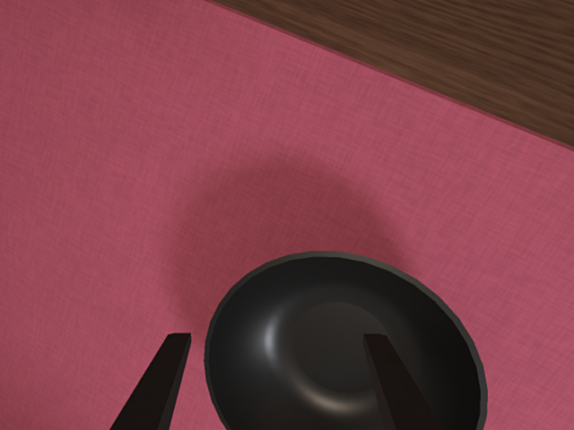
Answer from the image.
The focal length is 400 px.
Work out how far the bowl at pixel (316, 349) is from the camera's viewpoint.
24.5 centimeters
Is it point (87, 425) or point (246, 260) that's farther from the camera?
point (87, 425)
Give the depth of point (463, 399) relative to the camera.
20.1 centimeters
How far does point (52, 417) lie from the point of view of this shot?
32.4 centimeters
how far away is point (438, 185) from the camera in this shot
21.3 centimeters
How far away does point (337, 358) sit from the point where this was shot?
24.3 centimeters
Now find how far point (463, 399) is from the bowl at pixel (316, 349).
8.3 centimeters
